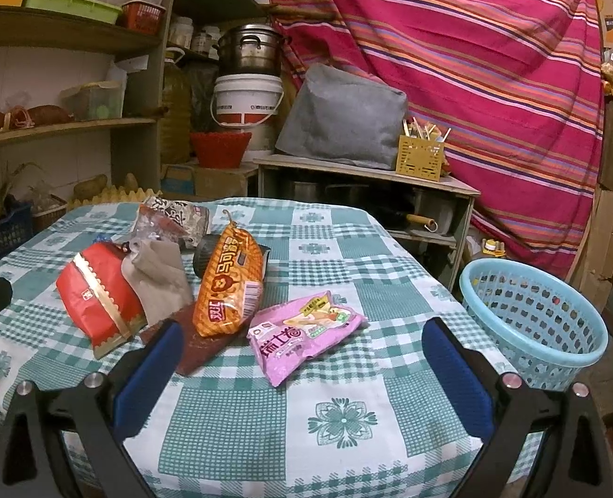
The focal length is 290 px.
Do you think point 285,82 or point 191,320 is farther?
point 285,82

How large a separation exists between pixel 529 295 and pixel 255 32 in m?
1.232

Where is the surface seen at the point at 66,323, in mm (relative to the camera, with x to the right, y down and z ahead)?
(-251, 82, 217)

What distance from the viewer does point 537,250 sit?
1164 mm

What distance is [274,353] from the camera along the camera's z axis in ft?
0.700

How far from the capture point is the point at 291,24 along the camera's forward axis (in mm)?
1090

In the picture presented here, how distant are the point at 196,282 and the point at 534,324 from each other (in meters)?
0.537

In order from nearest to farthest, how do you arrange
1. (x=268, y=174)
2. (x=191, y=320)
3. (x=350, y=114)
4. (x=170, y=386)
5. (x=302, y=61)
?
1. (x=170, y=386)
2. (x=191, y=320)
3. (x=350, y=114)
4. (x=268, y=174)
5. (x=302, y=61)

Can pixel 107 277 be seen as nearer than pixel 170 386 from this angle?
No

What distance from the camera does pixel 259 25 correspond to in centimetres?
90.2

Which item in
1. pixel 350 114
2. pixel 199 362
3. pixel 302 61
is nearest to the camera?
pixel 199 362

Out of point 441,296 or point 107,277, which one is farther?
point 441,296

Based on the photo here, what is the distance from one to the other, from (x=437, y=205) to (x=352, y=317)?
838 mm

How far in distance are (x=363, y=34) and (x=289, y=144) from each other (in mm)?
629

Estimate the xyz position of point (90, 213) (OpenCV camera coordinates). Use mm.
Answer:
(-489, -74, 514)

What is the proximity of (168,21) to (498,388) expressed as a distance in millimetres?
1160

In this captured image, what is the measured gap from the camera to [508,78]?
92.0 centimetres

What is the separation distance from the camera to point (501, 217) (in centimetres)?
114.9

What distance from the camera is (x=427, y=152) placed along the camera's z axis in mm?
845

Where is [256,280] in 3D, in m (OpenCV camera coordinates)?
(-0.044, 0.028, 0.255)

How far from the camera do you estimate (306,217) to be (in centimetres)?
59.1

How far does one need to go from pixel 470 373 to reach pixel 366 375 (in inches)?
6.33

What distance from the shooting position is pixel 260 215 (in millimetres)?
581
